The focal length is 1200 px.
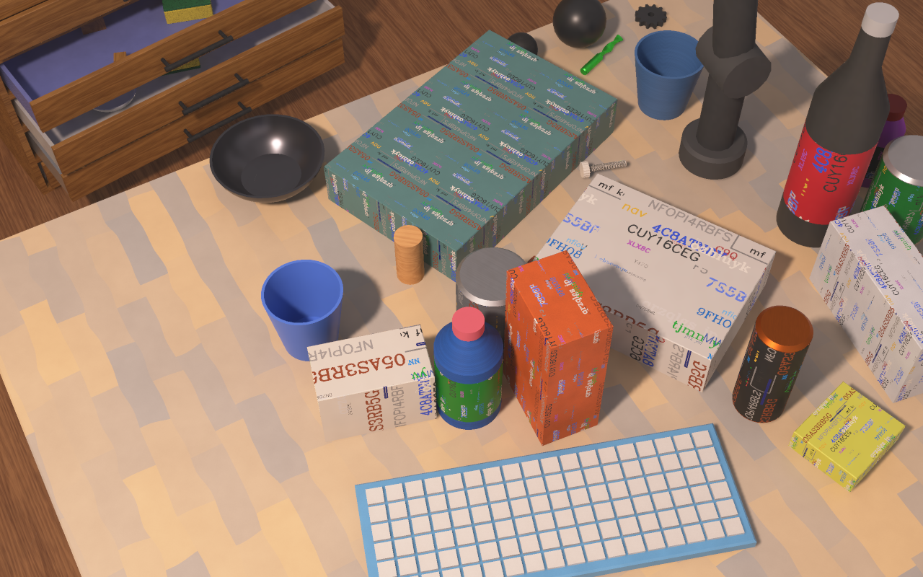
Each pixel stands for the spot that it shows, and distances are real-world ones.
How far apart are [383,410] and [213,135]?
5.359ft

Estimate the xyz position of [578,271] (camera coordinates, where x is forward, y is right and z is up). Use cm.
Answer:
(110.0, 10.7, 1.6)

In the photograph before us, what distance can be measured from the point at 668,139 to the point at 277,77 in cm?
130.8

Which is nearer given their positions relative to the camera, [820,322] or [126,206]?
[820,322]

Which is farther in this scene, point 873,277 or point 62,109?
point 62,109

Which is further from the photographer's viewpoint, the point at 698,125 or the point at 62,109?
the point at 62,109

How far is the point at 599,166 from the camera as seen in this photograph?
1.395 m

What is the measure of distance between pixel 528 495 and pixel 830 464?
292mm

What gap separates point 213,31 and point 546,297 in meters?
1.505

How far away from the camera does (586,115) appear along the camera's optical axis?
1.385m

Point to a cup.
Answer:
(303,303)

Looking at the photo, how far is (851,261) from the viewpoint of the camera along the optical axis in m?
1.213

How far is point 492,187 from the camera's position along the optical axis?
1318 mm

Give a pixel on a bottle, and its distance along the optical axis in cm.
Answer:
(468, 370), 111.9 cm

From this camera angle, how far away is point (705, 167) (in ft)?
4.531

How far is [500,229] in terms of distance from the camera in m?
1.327

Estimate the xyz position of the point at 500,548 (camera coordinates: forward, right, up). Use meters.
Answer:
(1.104, 0.036, -0.239)

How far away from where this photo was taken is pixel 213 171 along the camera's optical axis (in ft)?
4.464

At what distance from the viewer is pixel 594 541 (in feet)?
3.642
